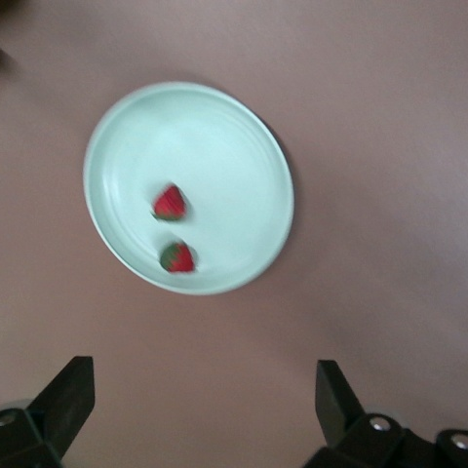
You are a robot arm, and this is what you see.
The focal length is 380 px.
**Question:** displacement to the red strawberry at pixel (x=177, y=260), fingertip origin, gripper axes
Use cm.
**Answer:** Estimate: 4.0 centimeters to the left, 2.2 centimeters up and 21.0 centimeters forward.

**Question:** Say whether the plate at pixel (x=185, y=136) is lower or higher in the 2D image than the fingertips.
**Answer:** The plate at pixel (x=185, y=136) is higher in the 2D image.

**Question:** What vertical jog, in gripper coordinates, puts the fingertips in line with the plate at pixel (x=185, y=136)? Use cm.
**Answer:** The gripper's vertical error to the plate at pixel (x=185, y=136), expressed in its own frame, is 14.0 centimeters up.

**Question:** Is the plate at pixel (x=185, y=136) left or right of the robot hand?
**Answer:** It's left for the plate at pixel (x=185, y=136).

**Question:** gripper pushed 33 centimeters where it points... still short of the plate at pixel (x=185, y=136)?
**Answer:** No

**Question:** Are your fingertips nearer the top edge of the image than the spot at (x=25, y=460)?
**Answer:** Yes.

